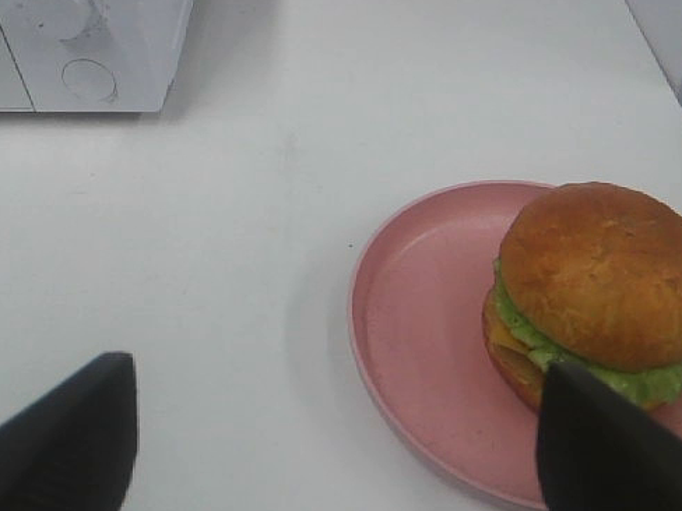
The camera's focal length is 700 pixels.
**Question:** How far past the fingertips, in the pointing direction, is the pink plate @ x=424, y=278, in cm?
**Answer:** 28.6

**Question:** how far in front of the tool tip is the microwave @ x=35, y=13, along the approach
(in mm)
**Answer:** 347

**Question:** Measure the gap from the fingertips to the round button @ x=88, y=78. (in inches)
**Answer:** 16.7

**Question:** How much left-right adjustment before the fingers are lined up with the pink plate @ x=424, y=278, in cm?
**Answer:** 5.4 right

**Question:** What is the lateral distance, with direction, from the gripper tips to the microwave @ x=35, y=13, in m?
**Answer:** 0.180 left

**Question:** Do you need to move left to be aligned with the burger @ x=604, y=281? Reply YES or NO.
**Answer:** NO

